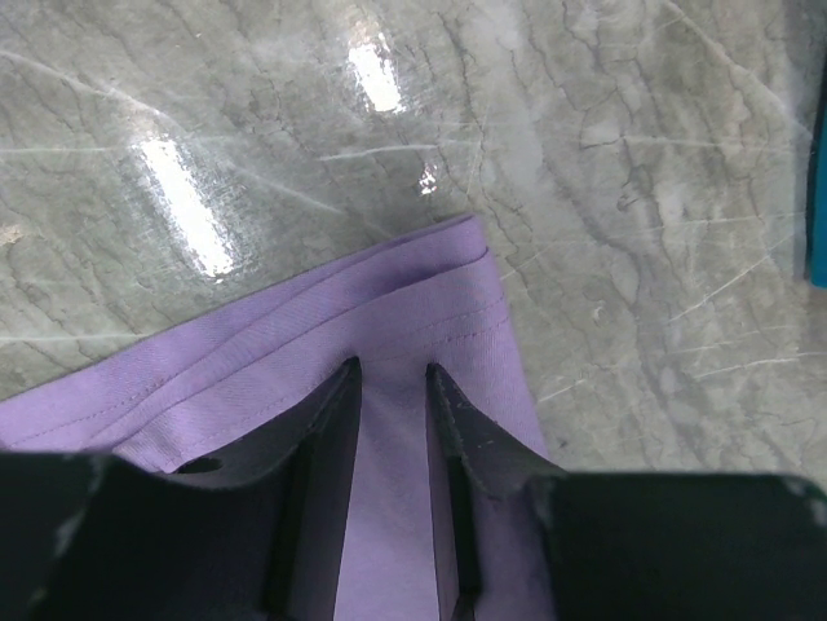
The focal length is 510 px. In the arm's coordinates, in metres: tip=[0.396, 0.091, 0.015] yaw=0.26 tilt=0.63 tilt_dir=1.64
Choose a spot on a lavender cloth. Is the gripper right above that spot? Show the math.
Lavender cloth: at (415, 300)
Spot straight below the gripper: (390, 370)
Offset right in the picture ~ 0.007 m
Offset up in the picture ~ 0.021 m
Picture right, in the arm's axes = (cos(yaw), sin(yaw)) = (cos(0.26), sin(0.26)) = (0.966, 0.257)
Picture up, in the arm's axes = (-sin(yaw), cos(yaw)) = (-0.257, 0.966)
Move = offset right * picture right + offset up * picture up = 0.007 * (0.966, 0.257) + 0.021 * (-0.257, 0.966) = (0.001, 0.022) m
Target = tip + move = (0.396, 0.091) + (0.001, 0.022) = (0.397, 0.113) m
Length of the move = sqrt(0.001**2 + 0.022**2) = 0.022 m
Lined up (within 0.02 m)? 0.022 >= 0.02, so no
